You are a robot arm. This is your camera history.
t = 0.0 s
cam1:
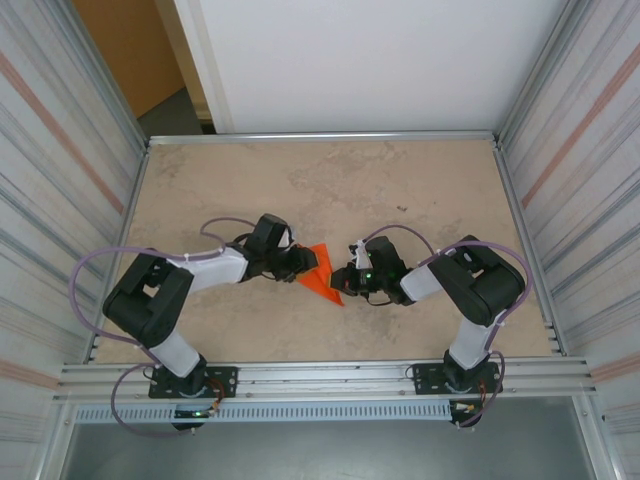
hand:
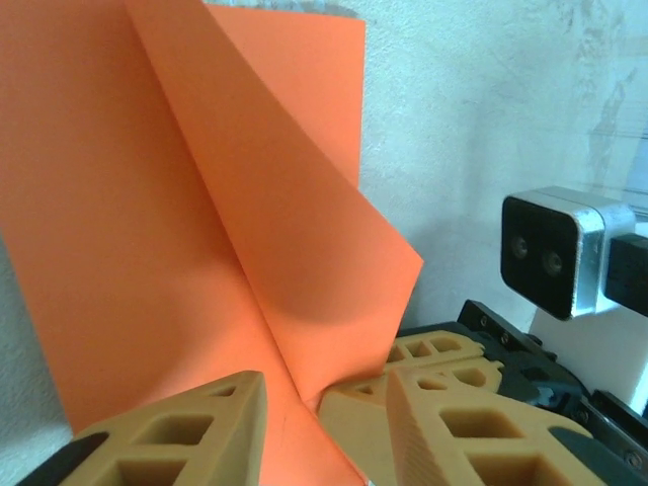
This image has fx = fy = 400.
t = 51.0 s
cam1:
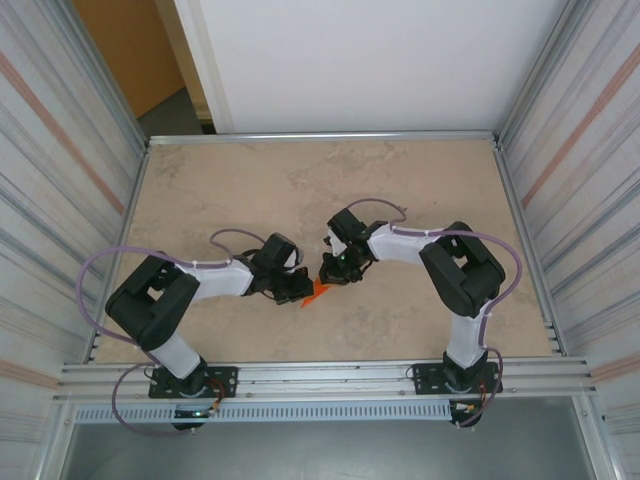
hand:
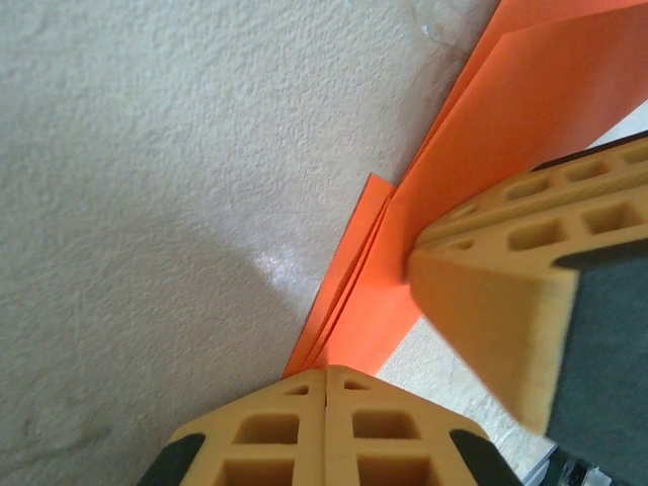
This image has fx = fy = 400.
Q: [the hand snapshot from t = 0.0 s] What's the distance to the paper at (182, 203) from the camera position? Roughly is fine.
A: That's 94 millimeters.
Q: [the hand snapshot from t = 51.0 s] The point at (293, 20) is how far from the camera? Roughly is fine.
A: Roughly 61 millimeters.
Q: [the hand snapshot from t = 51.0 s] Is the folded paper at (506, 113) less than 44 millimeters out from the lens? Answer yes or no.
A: no
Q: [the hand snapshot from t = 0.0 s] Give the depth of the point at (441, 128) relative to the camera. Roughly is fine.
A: About 165 millimeters.
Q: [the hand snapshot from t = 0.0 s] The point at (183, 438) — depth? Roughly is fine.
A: Its depth is about 73 millimeters.
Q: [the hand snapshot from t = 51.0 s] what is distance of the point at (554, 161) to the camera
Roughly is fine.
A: Somewhere near 102 millimeters.
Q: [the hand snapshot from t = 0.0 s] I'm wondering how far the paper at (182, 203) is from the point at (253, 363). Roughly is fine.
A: Around 58 millimeters.
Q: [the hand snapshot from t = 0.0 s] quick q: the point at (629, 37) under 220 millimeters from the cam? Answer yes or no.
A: no
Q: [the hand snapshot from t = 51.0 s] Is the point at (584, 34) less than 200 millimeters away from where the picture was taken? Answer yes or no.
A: yes
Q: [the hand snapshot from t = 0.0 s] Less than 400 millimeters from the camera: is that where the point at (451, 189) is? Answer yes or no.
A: yes
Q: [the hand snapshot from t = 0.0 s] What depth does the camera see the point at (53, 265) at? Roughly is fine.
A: I'd estimate 79 millimeters.
